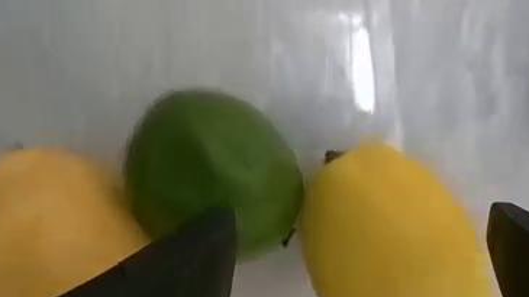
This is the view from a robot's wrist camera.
[request] sideways move needed to align with the yellow lemon at (397, 252)? Give it in centimetres. Round it.
[reply] 1 cm right, approximately.
[request] To line the tool tip up with the yellow lemon at (397, 252), do you move up or down in the image?
[reply] Camera frame says down.
[request] So how far away from us is the yellow lemon at (397, 252) in this picture? Give it in centimetres. Round it.
[reply] The yellow lemon at (397, 252) sits about 13 cm away.
